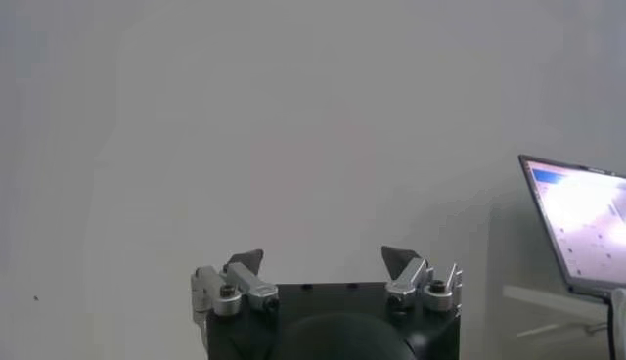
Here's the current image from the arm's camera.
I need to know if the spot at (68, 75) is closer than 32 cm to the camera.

no

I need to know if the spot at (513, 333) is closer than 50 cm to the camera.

no

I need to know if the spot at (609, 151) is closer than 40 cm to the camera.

no

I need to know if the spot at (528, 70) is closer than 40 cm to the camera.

no

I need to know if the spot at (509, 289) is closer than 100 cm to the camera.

yes

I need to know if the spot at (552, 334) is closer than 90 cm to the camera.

yes

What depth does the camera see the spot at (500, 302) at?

64 cm

